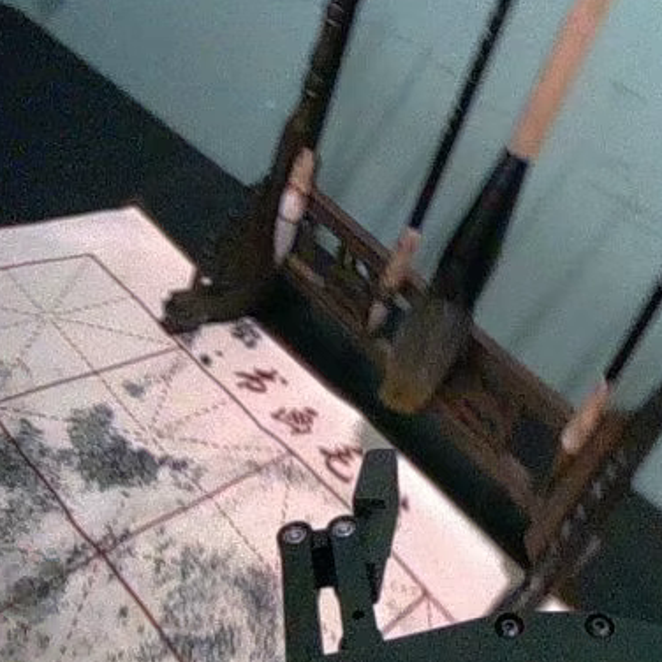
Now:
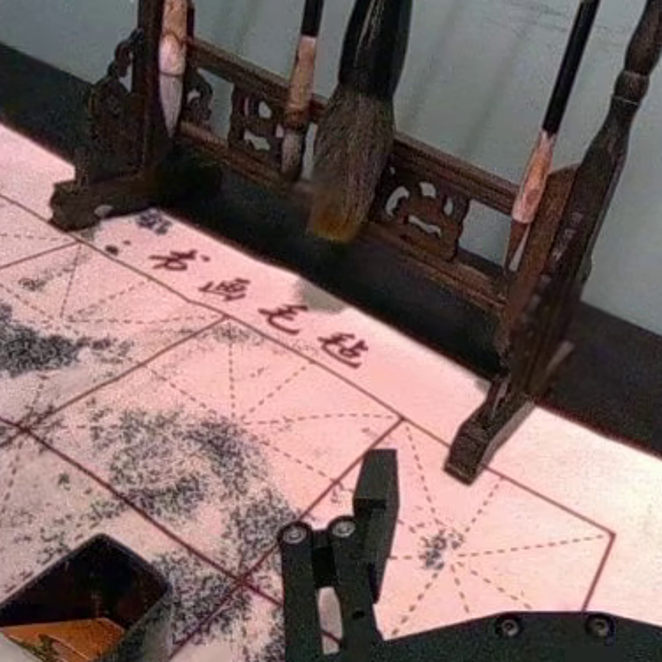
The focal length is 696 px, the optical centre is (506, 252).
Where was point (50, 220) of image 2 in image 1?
[160, 321]
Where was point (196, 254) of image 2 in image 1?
[276, 375]
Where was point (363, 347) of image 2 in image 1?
[405, 506]
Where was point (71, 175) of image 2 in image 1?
[186, 277]
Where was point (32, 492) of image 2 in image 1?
[95, 620]
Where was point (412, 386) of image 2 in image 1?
[443, 558]
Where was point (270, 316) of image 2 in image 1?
[328, 457]
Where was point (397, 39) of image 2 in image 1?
[489, 259]
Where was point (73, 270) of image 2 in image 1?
[169, 378]
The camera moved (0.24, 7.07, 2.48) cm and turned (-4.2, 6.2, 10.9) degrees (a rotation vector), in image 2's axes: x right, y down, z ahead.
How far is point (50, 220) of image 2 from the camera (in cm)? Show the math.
In image 1: (160, 321)
Lens distortion: small
With the camera's turn undone = (160, 321) rotated by (4.2, -6.2, -10.9) degrees = (80, 348)
Disparity in y = 348 − 220 = 128 px
Pixels from centre = 348 − 252 = 96 px
Depth = (focal length × move down − pixels from centre × move ahead) ÷ disparity = (696 × 7.07 − 96 × 2.48) ÷ 128 = (4920.72 − 238.08) ÷ 128 = 4682.64 ÷ 128 = 36.6 cm
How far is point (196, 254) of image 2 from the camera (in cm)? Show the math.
In image 1: (276, 375)
Lens distortion: small
With the camera's turn undone = (276, 375) rotated by (4.2, -6.2, -10.9) degrees = (217, 377)
Disparity in y = 377 − 254 = 123 px
Pixels from centre = 377 − 252 = 125 px
Depth = (focal length × move down − pixels from centre × move ahead) ÷ disparity = (696 × 7.07 − 125 × 2.48) ÷ 123 = (4920.72 − 310) ÷ 123 = 4610.72 ÷ 123 = 37.5 cm
